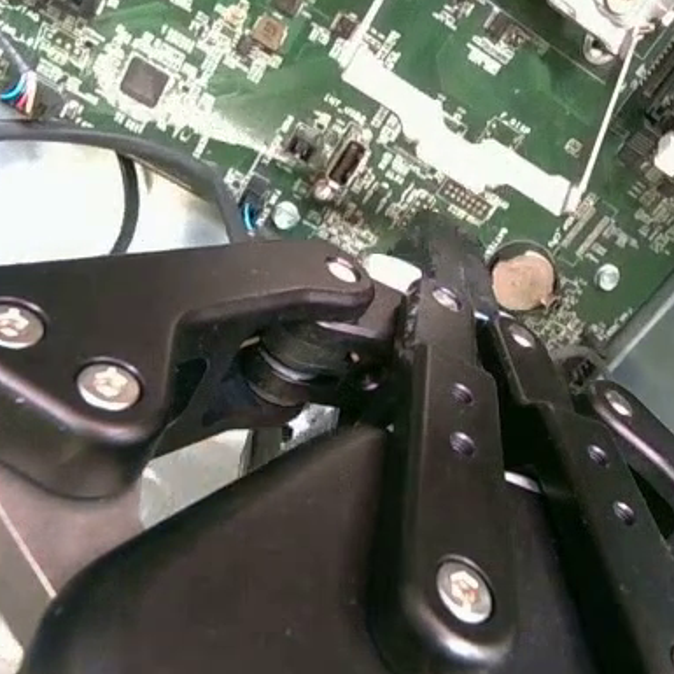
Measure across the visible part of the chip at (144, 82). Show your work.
Actual span ≈ 1.2 cm
Edges: (124, 72), (163, 92)
Span in the image = √((163 - 124)² + (92 - 72)²) = 44 px
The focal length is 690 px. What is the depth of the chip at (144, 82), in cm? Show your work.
Depth = focal length × actual span / span in the image = 690 × 1.2 / 44 = 18.8 cm
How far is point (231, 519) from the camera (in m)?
0.066
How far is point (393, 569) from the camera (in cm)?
6.3
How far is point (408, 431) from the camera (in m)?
0.081
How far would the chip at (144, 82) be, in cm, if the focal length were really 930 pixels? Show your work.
Depth = focal length × actual span / span in the image = 930 × 1.2 / 44 = 25.4 cm
